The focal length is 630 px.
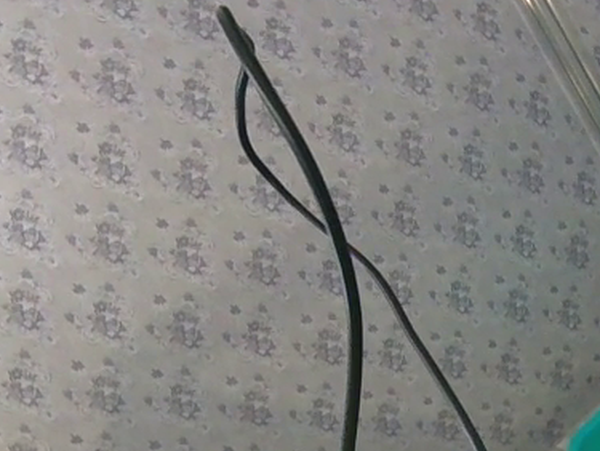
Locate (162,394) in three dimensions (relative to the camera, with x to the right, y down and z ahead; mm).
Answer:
(-160, 198, 725)

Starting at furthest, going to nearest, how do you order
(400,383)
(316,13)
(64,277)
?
(400,383) > (316,13) > (64,277)

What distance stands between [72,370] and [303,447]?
29.0 cm

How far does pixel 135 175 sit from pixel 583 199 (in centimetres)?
57.9

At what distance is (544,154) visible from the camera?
814 millimetres

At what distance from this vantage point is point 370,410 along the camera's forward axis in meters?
0.782

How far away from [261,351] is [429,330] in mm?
219

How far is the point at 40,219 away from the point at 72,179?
5.5cm

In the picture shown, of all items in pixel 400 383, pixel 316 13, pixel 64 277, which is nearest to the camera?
pixel 64 277

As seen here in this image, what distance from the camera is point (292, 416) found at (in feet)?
2.493

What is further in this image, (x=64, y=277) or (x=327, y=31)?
(x=327, y=31)

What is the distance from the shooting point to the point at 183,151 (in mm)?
716

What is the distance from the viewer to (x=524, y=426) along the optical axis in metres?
0.834

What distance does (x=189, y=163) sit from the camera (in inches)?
28.28

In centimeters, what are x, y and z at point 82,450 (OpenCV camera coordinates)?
(-24.9, 25.8, 70.8)

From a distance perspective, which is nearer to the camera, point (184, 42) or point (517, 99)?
point (184, 42)

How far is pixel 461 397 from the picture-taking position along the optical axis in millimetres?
809

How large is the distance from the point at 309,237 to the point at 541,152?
33.0 cm

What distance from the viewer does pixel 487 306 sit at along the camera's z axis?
2.657 ft

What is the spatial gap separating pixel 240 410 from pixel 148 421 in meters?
0.108

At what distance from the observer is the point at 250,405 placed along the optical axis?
0.748m

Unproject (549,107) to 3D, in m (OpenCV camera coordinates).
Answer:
(0.326, -0.153, 0.812)

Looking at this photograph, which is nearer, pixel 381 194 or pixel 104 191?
pixel 104 191
